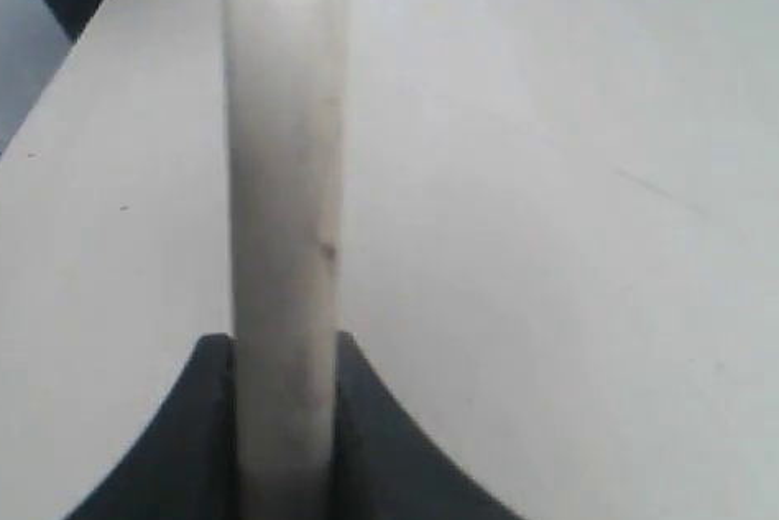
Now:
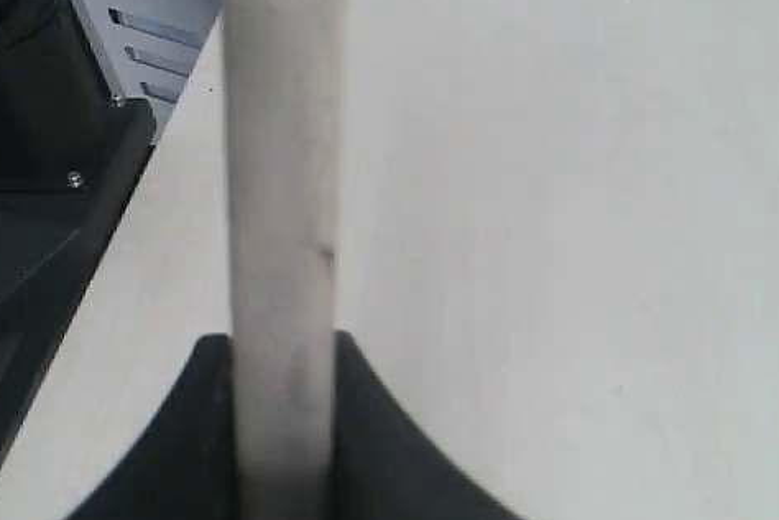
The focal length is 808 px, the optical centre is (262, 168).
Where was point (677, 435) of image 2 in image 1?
[538, 440]
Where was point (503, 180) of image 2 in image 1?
[339, 207]
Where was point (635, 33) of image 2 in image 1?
[461, 66]
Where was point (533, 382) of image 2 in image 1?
hidden
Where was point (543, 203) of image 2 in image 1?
[380, 224]
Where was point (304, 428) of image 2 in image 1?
moved
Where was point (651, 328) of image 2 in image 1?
[500, 332]
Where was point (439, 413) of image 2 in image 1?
hidden
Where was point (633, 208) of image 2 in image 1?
[472, 218]
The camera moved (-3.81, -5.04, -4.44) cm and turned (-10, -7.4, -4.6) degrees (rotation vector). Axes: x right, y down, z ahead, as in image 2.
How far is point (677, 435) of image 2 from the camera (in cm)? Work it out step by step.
Same point in image 1: (538, 440)
Lens distortion: small
Without the rotation = (538, 440) rotated by (10, 7.4, 4.6) degrees = (627, 325)
Disparity in y = 325 - 435 = -110 px
Pixels from centre = 325 - 168 = 157 px
Depth = (focal length * move down - pixels from centre * move ahead) / disparity = (808 * (-5.04) - 157 * (-4.44)) / (-110) = (-4072.32 - (-697.08)) / (-110) = -3375.24 / (-110) = 30.7 cm
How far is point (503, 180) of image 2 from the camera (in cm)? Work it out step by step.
Same point in image 1: (339, 207)
Lens distortion: small
Without the rotation = (339, 207) rotated by (10, 7.4, 4.6) degrees = (449, 75)
Disparity in y = 75 - 180 = -105 px
Pixels from centre = 75 - 168 = -93 px
Depth = (focal length * move down - pixels from centre * move ahead) / disparity = (808 * (-5.04) - (-93) * (-4.44)) / (-105) = (-4072.32 - 412.92) / (-105) = -4485.24 / (-105) = 42.7 cm
